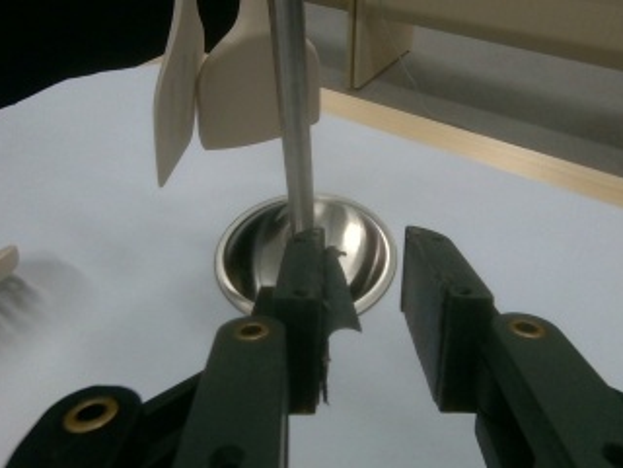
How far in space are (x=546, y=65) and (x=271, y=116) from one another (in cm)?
219.1

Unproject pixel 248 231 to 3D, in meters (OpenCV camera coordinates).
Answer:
(-0.053, -0.002, 0.363)

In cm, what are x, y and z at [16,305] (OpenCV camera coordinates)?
(-22.0, 5.3, 32.2)

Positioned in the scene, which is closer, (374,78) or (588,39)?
(588,39)

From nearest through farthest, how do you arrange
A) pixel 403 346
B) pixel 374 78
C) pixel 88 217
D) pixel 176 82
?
pixel 176 82, pixel 403 346, pixel 88 217, pixel 374 78

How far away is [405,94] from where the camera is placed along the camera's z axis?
1.84 metres

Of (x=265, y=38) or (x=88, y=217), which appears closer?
(x=265, y=38)

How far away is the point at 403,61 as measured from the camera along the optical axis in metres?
2.05

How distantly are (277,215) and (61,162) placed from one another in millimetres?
249

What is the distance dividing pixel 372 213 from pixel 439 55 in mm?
2021

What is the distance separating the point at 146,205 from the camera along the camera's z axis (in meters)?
0.40

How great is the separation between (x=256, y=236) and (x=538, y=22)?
1425 millimetres

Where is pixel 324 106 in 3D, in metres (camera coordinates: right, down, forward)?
(0.017, -0.165, 0.550)

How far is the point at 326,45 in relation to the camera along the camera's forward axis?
2.14 m

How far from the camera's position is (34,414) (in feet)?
0.86

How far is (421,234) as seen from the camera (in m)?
0.10

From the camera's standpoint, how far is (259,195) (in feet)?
1.32

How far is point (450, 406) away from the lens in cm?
7.8

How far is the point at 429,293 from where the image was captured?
0.08 m

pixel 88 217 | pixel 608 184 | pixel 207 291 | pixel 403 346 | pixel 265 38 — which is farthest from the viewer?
pixel 608 184

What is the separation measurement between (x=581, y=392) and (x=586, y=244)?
0.35 meters

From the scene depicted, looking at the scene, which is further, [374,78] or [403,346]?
[374,78]

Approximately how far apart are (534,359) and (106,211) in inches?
15.81
